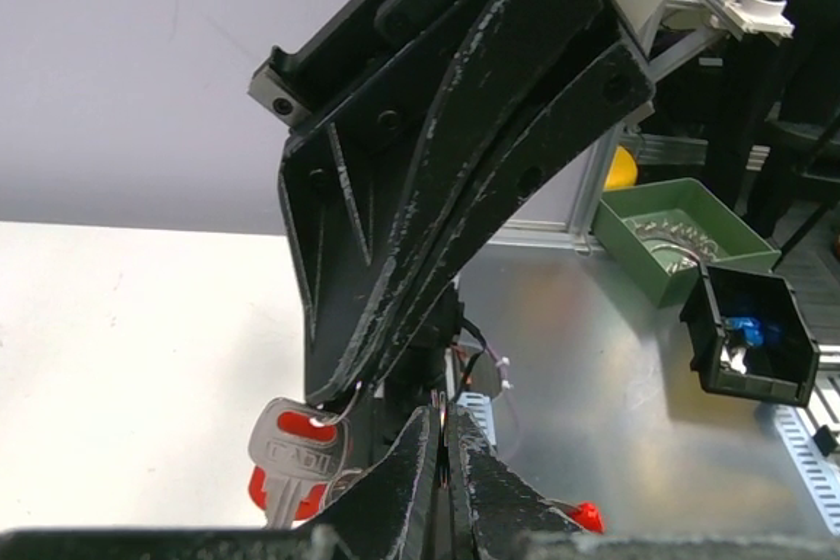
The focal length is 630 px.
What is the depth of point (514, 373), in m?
0.743
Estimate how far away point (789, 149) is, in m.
1.779
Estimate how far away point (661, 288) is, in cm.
83.3
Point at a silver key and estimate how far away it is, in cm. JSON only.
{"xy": [299, 447], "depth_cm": 15.5}
